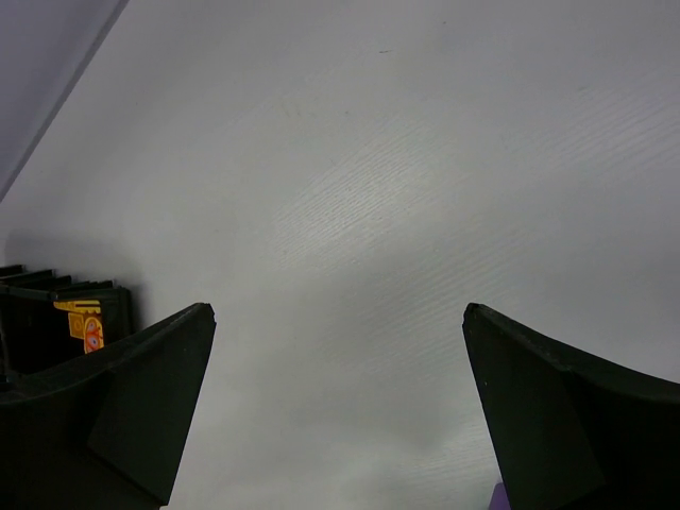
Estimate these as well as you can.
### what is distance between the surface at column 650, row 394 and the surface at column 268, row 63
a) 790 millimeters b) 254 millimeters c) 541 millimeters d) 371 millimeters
d)

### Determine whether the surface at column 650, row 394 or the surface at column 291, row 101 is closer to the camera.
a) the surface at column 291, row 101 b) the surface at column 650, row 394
b)

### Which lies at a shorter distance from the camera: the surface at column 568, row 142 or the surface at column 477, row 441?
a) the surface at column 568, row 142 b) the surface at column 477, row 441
a)

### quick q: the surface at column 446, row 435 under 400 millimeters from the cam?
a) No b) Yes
b)

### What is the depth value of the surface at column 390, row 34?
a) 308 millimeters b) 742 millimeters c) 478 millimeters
a)

